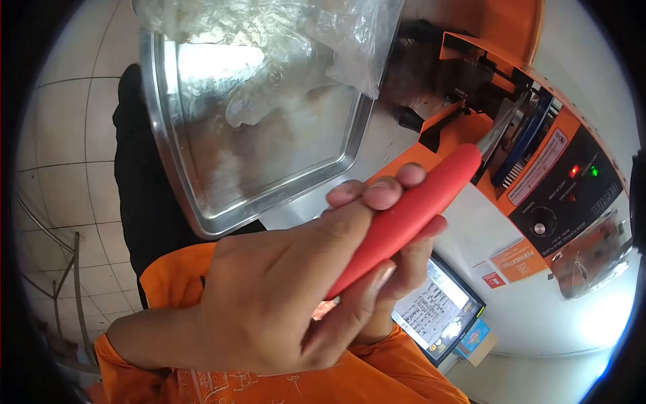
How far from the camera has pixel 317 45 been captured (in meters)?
0.146

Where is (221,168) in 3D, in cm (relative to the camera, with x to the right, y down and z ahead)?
(-10.2, -3.3, 17.4)

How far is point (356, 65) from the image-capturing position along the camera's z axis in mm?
156

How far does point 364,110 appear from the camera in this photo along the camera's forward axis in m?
0.259

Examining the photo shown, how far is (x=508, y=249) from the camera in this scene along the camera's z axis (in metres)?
0.629

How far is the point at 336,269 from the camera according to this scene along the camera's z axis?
79 millimetres

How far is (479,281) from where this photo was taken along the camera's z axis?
902 mm

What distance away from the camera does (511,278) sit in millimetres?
669

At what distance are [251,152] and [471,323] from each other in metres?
1.397

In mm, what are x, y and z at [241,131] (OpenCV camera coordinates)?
(-80, -64, 165)

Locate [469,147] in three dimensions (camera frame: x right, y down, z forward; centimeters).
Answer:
(9.0, -3.6, 10.9)

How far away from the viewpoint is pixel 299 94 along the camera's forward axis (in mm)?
177

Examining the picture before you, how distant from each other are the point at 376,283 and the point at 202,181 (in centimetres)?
16.8

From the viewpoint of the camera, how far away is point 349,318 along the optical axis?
88mm

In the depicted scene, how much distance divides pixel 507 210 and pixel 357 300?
306 mm

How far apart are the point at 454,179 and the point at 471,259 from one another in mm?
1151
